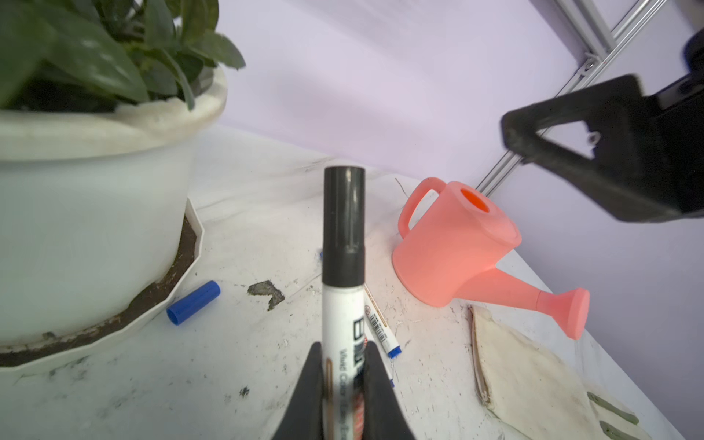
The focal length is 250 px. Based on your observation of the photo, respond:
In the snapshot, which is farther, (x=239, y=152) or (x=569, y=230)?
(x=569, y=230)

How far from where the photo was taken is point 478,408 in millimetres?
238

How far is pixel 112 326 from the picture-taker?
0.155m

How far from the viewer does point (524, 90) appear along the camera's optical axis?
0.529 m

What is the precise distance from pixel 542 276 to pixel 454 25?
1.770 feet

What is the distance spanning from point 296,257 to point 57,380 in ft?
0.568

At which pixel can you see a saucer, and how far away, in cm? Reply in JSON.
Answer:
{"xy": [170, 277], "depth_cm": 18.7}

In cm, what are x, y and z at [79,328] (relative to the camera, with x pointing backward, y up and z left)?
(-14.4, -6.1, 15.5)

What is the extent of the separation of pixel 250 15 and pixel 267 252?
278 millimetres

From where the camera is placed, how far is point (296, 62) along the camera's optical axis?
35.9 centimetres

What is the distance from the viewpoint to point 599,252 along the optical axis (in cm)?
50.3

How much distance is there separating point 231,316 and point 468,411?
23.0 centimetres

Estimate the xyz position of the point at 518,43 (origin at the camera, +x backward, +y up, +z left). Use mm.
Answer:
(-451, 296, -316)

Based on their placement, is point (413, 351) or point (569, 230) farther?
point (569, 230)

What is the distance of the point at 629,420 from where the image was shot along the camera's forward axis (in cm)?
31.0

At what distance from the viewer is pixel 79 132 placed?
0.074 m

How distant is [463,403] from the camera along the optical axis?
0.235 meters

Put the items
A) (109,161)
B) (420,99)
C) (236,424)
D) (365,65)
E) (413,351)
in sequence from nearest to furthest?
(109,161), (236,424), (413,351), (365,65), (420,99)
